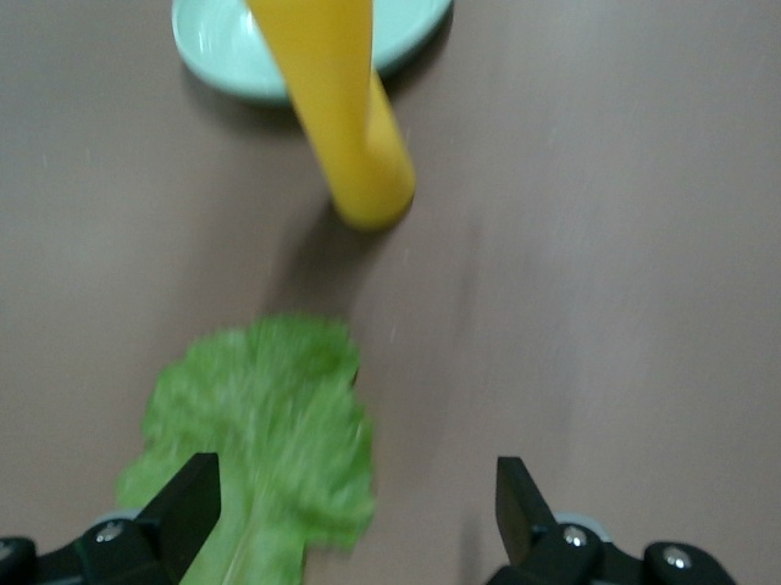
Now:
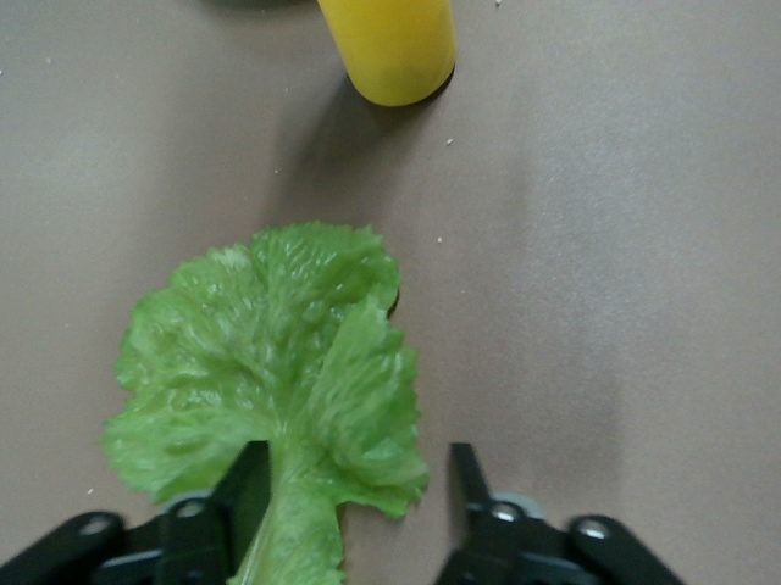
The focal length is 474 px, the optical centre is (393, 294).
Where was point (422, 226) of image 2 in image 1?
[381, 319]
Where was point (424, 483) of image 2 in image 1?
[367, 523]
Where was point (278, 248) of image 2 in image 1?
[267, 332]
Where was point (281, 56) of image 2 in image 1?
[281, 174]
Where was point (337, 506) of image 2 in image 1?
[299, 540]
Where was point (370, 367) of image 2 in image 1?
[330, 430]
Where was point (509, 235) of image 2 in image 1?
[445, 331]
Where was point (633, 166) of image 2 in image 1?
[541, 283]
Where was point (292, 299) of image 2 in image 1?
[273, 372]
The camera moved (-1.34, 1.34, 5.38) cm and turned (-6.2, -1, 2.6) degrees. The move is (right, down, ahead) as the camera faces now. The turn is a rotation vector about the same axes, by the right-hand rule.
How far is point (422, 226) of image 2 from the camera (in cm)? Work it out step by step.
In image 1: (381, 319)
Lens distortion: small
Without the rotation = (381, 319) rotated by (6.2, 1, -2.6) degrees = (389, 268)
Disparity in y = 268 - 226 = 42 px
Pixels from centre = 268 - 294 = -26 px
Depth = (focal length * move down - pixels from centre * move ahead) / disparity = (474 * 1.34 - (-26) * 5.38) / 42 = (635.16 - (-139.88)) / 42 = 775.04 / 42 = 18.5 cm
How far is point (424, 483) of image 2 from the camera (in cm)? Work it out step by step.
In image 1: (367, 523)
Lens distortion: small
Without the rotation = (367, 523) rotated by (6.2, 1, -2.6) degrees = (385, 463)
Disparity in x = 385 - 424 = -39 px
Pixels from centre = 385 - 393 = -8 px
Depth = (focal length * move right - pixels from centre * move ahead) / disparity = (474 * (-1.34) - (-8) * 5.38) / (-39) = (-635.16 - (-43.04)) / (-39) = -592.12 / (-39) = 15.2 cm
